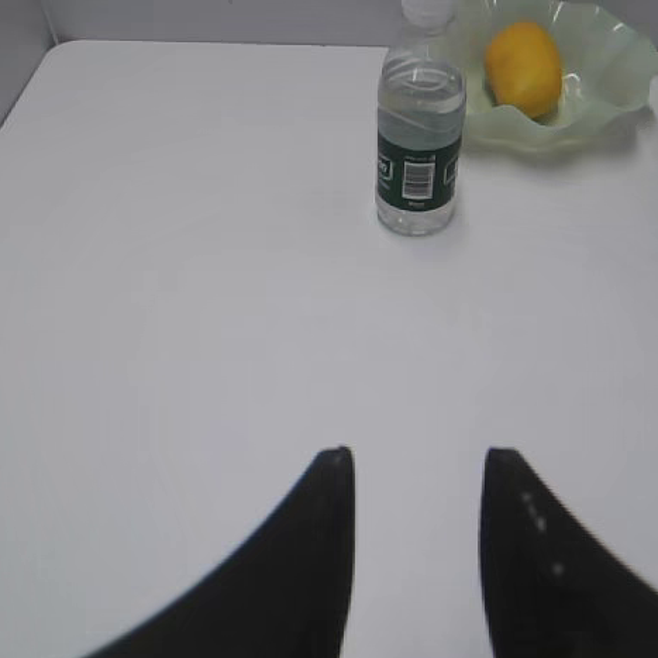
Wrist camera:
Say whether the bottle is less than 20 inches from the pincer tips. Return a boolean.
true
